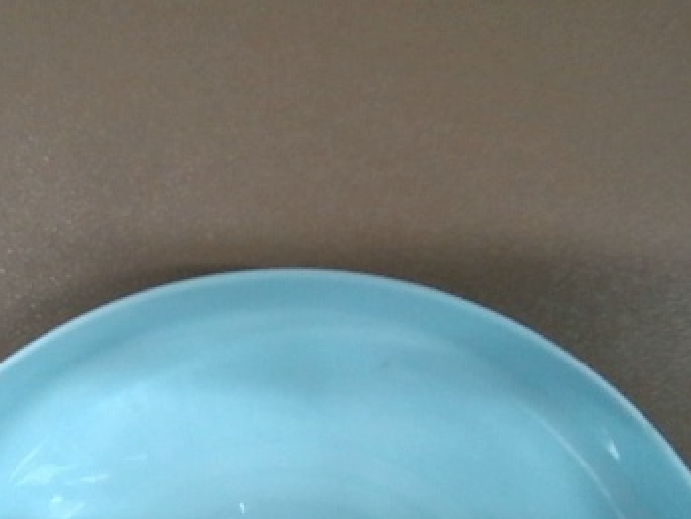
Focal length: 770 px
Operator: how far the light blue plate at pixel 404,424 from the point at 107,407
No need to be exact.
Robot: Best guess: 59 millimetres.
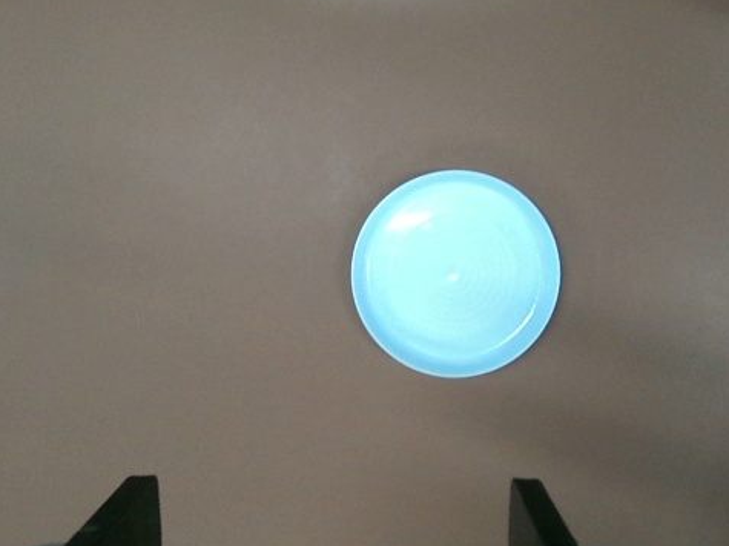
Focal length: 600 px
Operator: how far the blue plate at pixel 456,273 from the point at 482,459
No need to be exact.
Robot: Best guess: 177 millimetres.
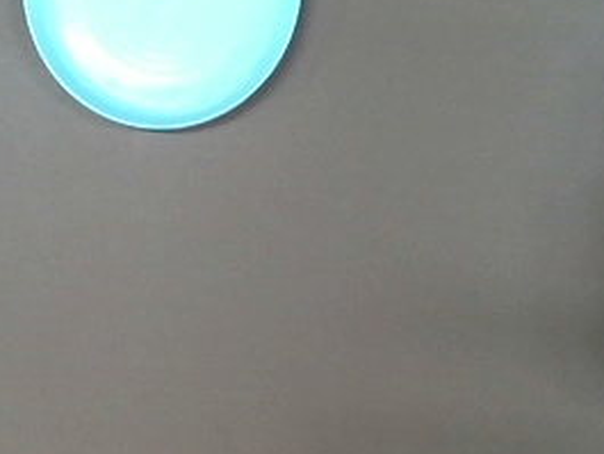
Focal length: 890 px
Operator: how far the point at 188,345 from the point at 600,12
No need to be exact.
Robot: Best guess: 358 millimetres.
